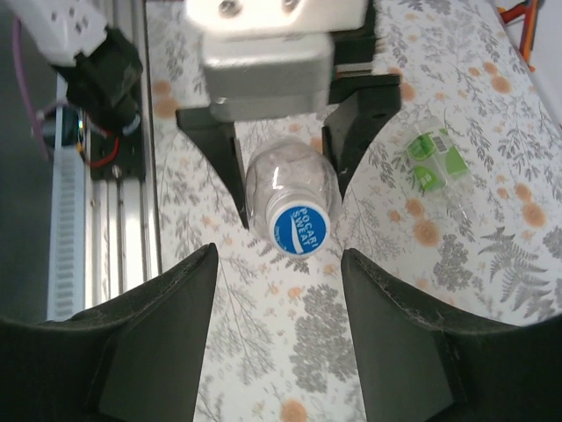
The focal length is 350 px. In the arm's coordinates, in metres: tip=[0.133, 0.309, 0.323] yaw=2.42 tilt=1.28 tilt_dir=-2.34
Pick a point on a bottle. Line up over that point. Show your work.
Bottle: pixel (442, 171)
Where the gripper would land: (248, 323)
Gap right in the image ≈ 0.266 m
Gap up in the image ≈ 0.205 m
Image right, in the arm's axes = (cos(yaw), sin(yaw)) = (cos(2.42), sin(2.42)) = (-0.751, 0.661)
Image up, in the arm's axes = (-sin(yaw), cos(yaw)) = (-0.661, -0.751)
Move = gap right × image right + gap up × image up = 0.266 × (-0.751, 0.661) + 0.205 × (-0.661, -0.751) = (-0.335, 0.022) m
Target = tip + move = (0.133, 0.309) + (-0.335, 0.022) = (-0.202, 0.331) m
Length of the move = √((-0.335)² + 0.022²) = 0.336 m
Already lined up (within 0.02 m)? 0.336 ≥ 0.02, so no
